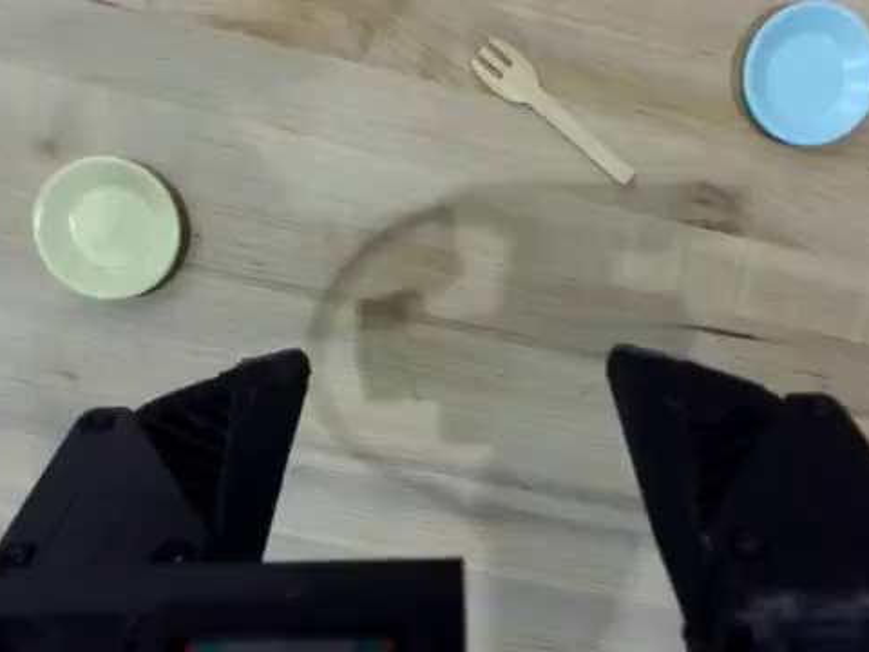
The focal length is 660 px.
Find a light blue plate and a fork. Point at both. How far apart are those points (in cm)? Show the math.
Light blue plate: at (810, 71), depth ≈ 38.5 cm
Fork: at (549, 109), depth ≈ 37.8 cm
Difference across the image ≈ 15.5 cm
Depth difference = 38.5 - 37.8 = 0.7 cm
Total distance = √(difference across the image² + depth difference²) = √(15.5² + 0.7²) = 15.5 cm
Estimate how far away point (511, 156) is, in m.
0.385
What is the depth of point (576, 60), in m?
0.381
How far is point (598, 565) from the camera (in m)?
0.419
